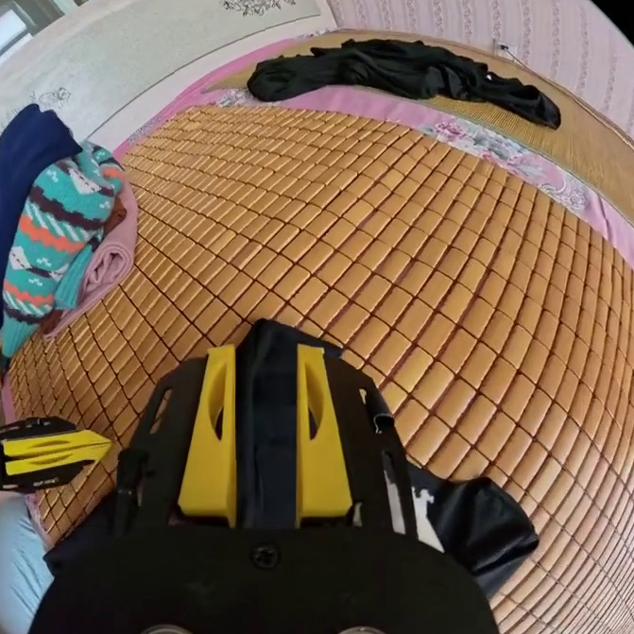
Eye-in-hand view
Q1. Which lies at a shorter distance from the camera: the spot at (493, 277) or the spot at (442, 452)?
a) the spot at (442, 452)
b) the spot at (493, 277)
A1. a

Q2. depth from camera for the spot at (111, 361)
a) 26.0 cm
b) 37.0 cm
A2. a

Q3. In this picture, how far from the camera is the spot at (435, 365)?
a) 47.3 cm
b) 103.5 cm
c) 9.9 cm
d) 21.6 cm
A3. d

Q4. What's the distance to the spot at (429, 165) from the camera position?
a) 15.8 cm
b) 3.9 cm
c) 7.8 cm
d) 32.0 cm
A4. d

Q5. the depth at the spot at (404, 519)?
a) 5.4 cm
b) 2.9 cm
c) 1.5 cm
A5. a

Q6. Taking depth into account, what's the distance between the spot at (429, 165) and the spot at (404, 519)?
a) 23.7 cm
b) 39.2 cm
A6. b

